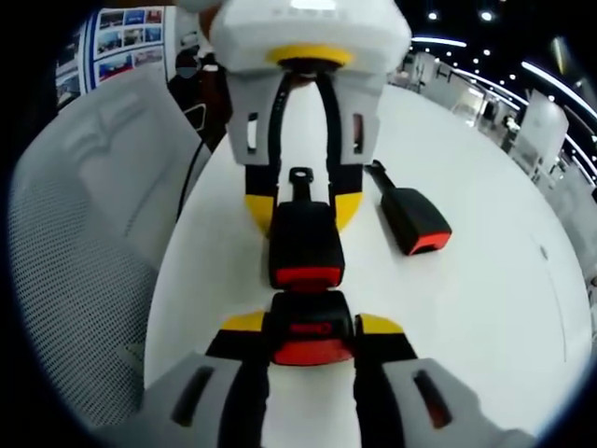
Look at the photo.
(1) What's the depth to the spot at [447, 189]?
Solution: 238 mm
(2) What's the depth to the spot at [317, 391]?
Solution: 93 mm
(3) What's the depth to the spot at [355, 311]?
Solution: 131 mm
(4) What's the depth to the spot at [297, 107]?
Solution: 427 mm
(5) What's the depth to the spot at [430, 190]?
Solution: 231 mm
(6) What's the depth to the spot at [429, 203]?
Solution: 169 mm
